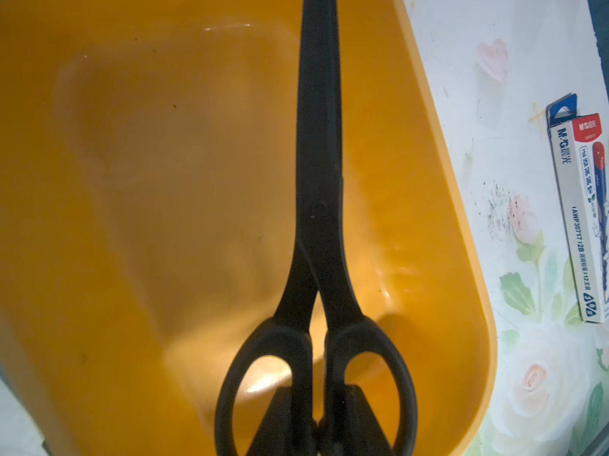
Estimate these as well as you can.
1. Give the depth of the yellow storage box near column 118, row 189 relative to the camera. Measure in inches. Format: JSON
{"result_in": 5.0}
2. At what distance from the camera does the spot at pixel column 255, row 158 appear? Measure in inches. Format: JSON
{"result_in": 5.8}
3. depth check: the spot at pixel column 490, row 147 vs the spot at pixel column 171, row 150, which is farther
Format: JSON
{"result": "spot at pixel column 490, row 147"}
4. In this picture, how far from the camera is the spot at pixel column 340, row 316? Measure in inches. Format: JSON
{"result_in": 3.4}
